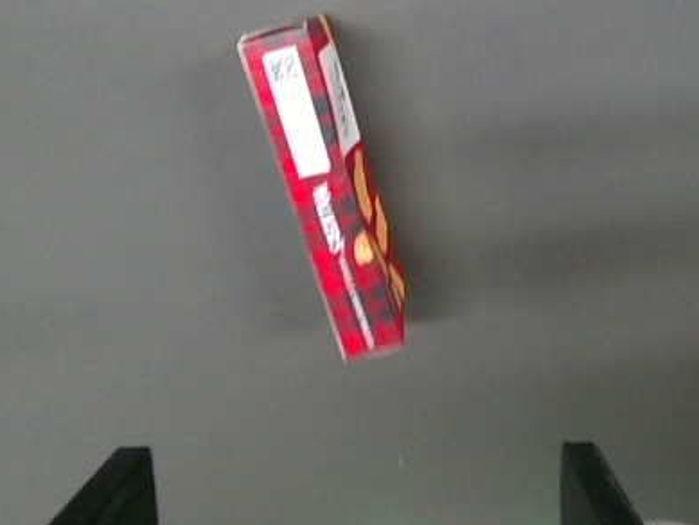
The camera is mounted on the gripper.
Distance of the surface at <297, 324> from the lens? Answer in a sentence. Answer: That's 576 millimeters.
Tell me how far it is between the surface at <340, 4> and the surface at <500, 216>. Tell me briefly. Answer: Around 192 millimeters, point to point.
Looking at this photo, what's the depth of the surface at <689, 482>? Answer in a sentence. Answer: Its depth is about 596 millimeters.
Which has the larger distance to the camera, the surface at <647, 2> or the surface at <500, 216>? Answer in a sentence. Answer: The surface at <500, 216> is further.
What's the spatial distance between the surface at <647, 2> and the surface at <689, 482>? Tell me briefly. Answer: Somewhere around 409 millimeters.
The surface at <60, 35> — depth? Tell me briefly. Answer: Somewhere near 502 millimeters.
